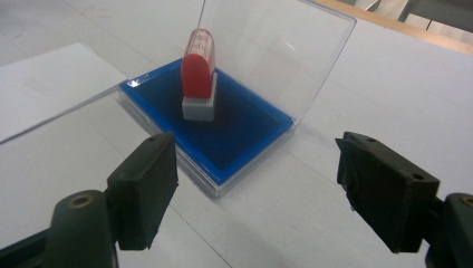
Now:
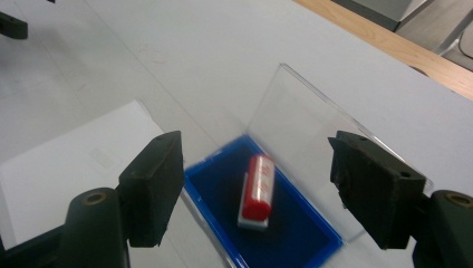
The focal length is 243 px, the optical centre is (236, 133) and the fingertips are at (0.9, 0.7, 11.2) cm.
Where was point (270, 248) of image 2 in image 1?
[219, 133]
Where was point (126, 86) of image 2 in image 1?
[69, 33]
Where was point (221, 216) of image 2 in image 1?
[166, 113]
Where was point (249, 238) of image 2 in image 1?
[196, 127]
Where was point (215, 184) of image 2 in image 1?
[160, 91]
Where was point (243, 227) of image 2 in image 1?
[190, 119]
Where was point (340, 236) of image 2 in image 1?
[290, 117]
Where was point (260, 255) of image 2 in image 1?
[209, 139]
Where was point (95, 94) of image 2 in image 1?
[33, 40]
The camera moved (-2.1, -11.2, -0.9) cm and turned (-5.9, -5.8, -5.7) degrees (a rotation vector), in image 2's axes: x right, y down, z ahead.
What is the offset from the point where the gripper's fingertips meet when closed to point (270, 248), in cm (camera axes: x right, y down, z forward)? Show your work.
Match in image 1: (219, 133)
Lens distortion: small
Corrected for the turn = (219, 133) rotated by (5.9, 5.8, 5.7) degrees = (245, 107)
Shift in y = 107 − 248 = -141 px
Pixels from centre = 107 − 133 = -26 px
Depth = (focal length × move down − pixels from centre × move ahead) / shift = (243 × (-11.2) − (-26) × (-0.9)) / (-141) = (-2721.6 − 23.4) / (-141) = -2745 / (-141) = 19.5 cm
Right of the camera = (x − centre x) × depth / focal length = (270 − 236) × 19.5 / 243 = 2.7 cm
Down from the camera = (y − centre y) × depth / focal length = (248 − 133) × 19.5 / 243 = 9.2 cm
From the fingertips = (right, down, depth) − fingertips = (2.7, 9.2, 19.5) − (0.9, 0.7, 11.2) = (1.8, 8.5, 8.3) cm
If I closed now, would that point be between the fingertips? no
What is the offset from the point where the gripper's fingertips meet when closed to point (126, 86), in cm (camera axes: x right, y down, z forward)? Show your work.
Match in image 1: (69, 33)
Lens distortion: small
Corrected for the turn = (69, 33) rotated by (5.9, 5.8, 5.7) degrees = (107, -6)
Shift in y = -6 − 86 = -92 px
Pixels from centre = -6 − 133 = -139 px
Depth = (focal length × move down − pixels from centre × move ahead) / shift = (243 × (-11.2) − (-139) × (-0.9)) / (-92) = (-2721.6 − 125.1) / (-92) = -2846.7 / (-92) = 30.9 cm
Right of the camera = (x − centre x) × depth / focal length = (126 − 236) × 30.9 / 243 = -14.0 cm
Down from the camera = (y − centre y) × depth / focal length = (86 − 133) × 30.9 / 243 = -6.0 cm
From the fingertips = (right, down, depth) − fingertips = (-14.0, -6.0, 30.9) − (0.9, 0.7, 11.2) = (-14.9, -6.7, 19.7) cm
If I closed now, would that point be between the fingertips? no
